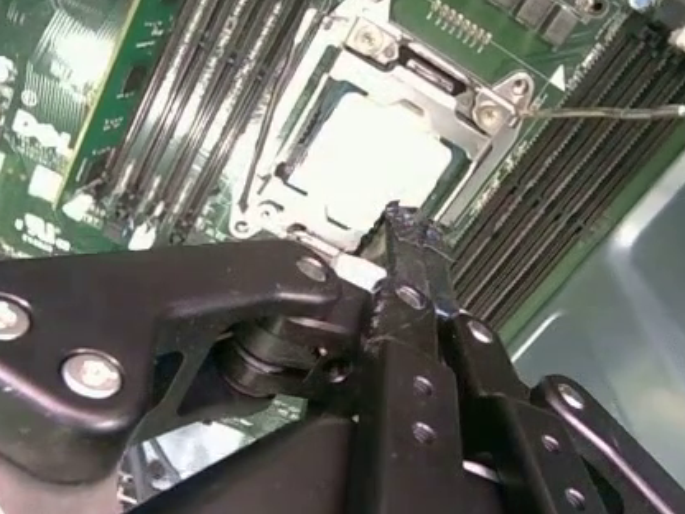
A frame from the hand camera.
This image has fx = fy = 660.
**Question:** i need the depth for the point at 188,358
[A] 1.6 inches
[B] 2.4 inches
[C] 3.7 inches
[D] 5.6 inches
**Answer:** [C] 3.7 inches

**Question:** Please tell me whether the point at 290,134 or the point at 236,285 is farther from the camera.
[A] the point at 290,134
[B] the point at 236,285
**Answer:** [A] the point at 290,134

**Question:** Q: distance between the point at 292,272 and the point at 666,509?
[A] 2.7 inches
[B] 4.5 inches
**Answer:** [A] 2.7 inches

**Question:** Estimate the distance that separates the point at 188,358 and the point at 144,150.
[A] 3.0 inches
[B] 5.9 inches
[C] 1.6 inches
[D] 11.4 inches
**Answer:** [B] 5.9 inches

